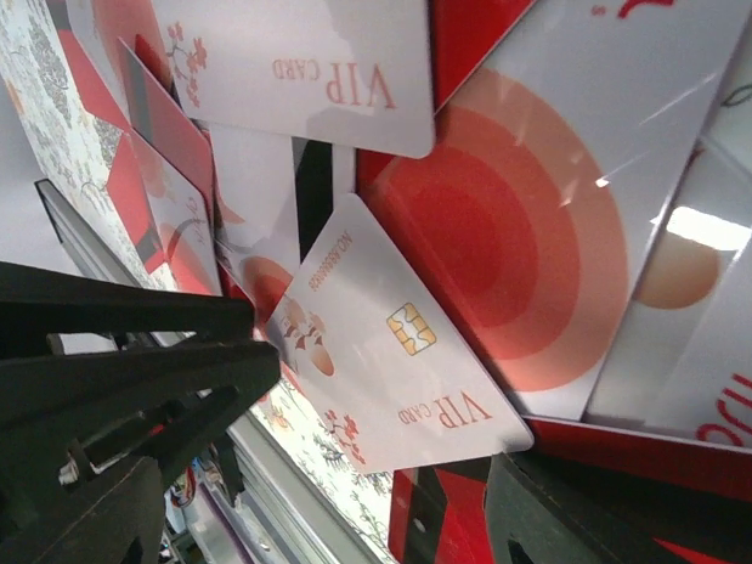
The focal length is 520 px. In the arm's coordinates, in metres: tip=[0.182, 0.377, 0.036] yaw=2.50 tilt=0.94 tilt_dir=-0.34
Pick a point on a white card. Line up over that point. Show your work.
White card: at (399, 385)
Where the gripper would land: (435, 410)
Error right in the picture ~ -0.010 m
Error up in the picture ~ -0.001 m
Picture right, in the arm's axes = (cos(yaw), sin(yaw)) = (cos(2.50), sin(2.50)) = (-0.801, 0.598)
Picture up, in the arm's axes = (-sin(yaw), cos(yaw)) = (-0.598, -0.801)
Move = error right * picture right + error up * picture up = -0.010 * (-0.801, 0.598) + (-0.001) * (-0.598, -0.801) = (0.009, -0.005) m
Goal = tip + move = (0.182, 0.377) + (0.009, -0.005) = (0.191, 0.372) m
Distance to move = sqrt(0.009**2 + (-0.005)**2) = 0.010 m
Lined up to begin with (within 0.02 m)? 0.010 < 0.02, so yes
